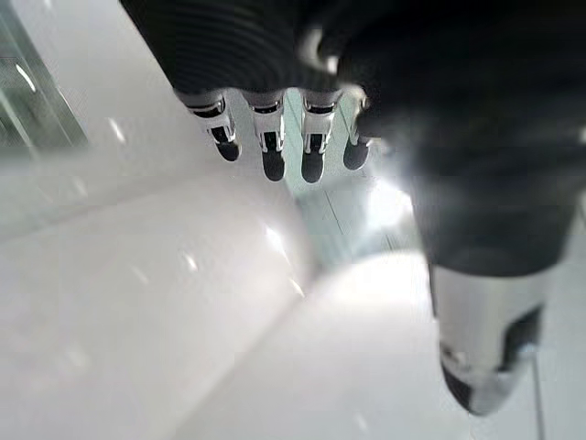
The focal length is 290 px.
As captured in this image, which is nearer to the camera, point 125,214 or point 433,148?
point 433,148

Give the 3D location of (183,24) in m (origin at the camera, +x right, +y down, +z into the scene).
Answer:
(-0.028, -0.051, 0.069)

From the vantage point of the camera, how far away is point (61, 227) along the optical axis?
0.974 metres

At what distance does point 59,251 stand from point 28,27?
2.552 ft

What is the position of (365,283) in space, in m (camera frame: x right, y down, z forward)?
(0.383, 0.273, 1.653)

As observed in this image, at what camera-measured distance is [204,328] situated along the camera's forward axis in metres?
1.267

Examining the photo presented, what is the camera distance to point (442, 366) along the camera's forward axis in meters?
0.078

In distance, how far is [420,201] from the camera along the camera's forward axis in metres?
0.062

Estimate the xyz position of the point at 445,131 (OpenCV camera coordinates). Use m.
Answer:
(0.027, -0.020, 0.054)

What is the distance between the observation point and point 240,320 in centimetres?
142.1

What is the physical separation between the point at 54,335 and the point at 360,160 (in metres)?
1.141

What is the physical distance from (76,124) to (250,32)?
132.5 cm

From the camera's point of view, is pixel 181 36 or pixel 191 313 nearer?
pixel 181 36

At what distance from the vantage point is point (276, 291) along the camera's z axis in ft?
5.453

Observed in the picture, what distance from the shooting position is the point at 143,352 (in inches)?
41.84

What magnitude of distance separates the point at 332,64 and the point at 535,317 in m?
0.069

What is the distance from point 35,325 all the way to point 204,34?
1.162 metres

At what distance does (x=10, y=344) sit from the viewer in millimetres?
817

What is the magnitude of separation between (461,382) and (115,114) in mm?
1444

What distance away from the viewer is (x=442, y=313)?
0.069m

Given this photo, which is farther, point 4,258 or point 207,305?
point 207,305

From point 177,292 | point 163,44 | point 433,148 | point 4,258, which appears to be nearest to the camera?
point 433,148

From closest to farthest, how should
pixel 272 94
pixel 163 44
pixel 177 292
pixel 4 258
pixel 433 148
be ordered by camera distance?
pixel 433 148, pixel 163 44, pixel 272 94, pixel 4 258, pixel 177 292
